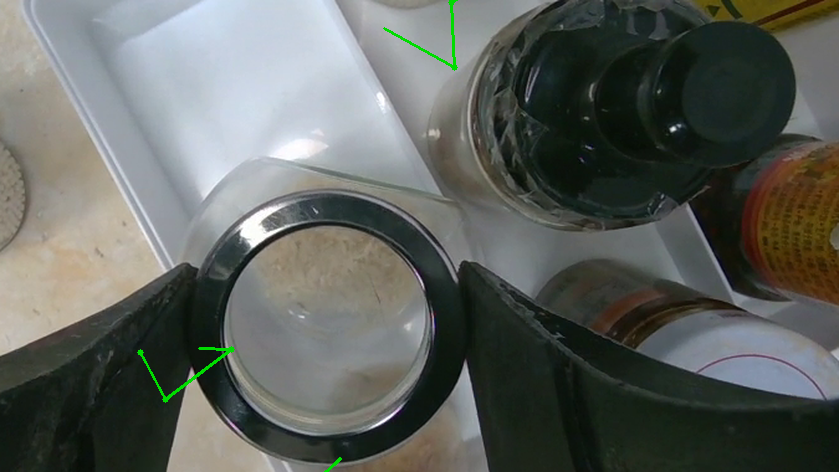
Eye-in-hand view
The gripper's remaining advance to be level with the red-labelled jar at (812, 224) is 0.7 inches.
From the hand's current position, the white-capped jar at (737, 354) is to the right.
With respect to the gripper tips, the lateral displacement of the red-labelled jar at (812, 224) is 5.7 inches to the right.
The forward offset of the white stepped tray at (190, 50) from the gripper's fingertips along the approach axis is 4.9 inches.
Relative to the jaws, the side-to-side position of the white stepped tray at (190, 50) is 2.5 inches to the left.
